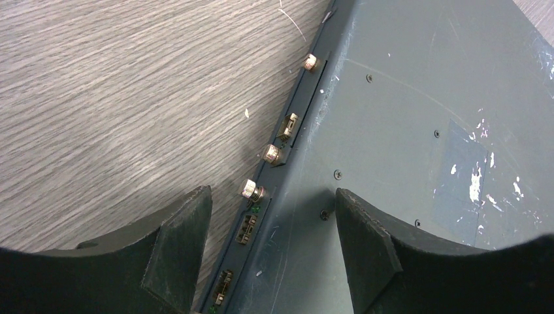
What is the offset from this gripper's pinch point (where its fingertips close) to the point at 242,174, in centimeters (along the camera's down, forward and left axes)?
(-0.8, 2.8, 1.9)

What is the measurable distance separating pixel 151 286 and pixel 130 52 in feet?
0.437

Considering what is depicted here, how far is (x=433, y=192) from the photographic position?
19.0 cm

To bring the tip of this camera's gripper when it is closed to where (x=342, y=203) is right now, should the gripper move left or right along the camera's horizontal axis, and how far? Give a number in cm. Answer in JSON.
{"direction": "right", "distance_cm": 3.3}

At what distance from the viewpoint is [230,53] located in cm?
18.6

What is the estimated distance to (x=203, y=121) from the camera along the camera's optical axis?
0.171m

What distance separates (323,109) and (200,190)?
79mm

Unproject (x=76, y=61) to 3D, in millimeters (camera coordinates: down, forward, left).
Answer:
(-51, 146, 105)

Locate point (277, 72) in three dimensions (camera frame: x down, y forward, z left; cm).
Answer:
(-6.1, 20.0, 0.0)

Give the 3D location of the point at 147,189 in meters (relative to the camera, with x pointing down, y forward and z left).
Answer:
(0.016, 0.152, 0.070)

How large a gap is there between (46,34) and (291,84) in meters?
0.142

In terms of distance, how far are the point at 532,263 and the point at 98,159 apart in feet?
0.543

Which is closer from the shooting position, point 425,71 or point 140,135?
point 140,135

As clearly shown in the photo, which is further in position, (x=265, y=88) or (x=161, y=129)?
(x=265, y=88)

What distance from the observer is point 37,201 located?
5.14 inches

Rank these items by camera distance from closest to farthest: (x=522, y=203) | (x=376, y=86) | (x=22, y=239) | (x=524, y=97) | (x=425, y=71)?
1. (x=22, y=239)
2. (x=376, y=86)
3. (x=425, y=71)
4. (x=522, y=203)
5. (x=524, y=97)

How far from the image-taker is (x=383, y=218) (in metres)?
0.098

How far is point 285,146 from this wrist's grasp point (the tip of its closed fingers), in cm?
2.6

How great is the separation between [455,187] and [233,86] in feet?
0.564

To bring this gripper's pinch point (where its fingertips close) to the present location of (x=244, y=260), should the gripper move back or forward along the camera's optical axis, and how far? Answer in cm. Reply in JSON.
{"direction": "back", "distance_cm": 1.8}

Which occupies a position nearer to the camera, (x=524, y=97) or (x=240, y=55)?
(x=240, y=55)

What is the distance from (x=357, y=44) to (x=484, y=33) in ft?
0.528

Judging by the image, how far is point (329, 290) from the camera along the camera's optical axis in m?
0.143

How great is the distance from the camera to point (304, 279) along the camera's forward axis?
0.137 metres

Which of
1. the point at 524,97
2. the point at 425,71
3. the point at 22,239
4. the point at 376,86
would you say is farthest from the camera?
the point at 524,97

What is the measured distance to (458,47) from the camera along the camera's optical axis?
0.230 metres

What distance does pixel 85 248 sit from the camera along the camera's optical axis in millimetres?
67
